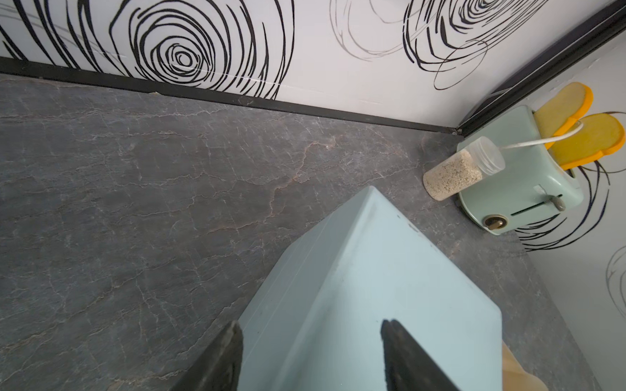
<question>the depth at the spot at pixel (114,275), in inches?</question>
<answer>8.2 in</answer>
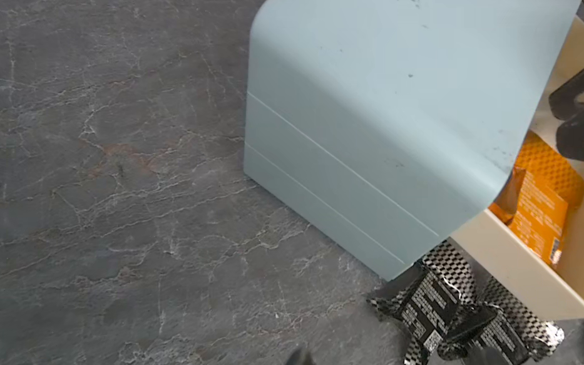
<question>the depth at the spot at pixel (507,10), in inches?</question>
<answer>8.1 in</answer>
